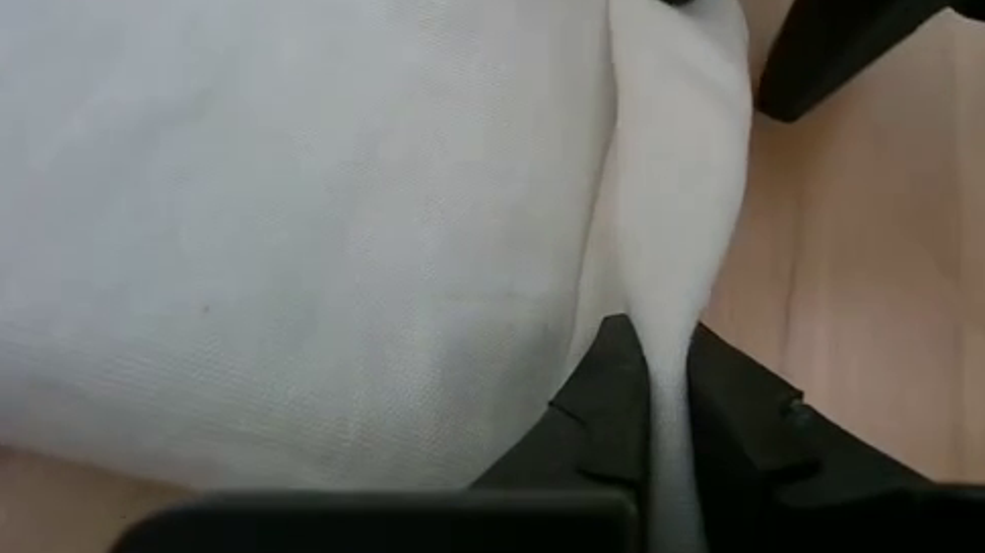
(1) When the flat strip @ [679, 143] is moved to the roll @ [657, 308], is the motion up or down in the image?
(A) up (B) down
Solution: B
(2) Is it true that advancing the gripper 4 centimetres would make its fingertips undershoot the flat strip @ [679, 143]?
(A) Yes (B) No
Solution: B
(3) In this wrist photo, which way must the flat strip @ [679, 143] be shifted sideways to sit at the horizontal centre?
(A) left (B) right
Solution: A
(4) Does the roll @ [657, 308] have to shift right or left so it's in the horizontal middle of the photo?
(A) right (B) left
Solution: B
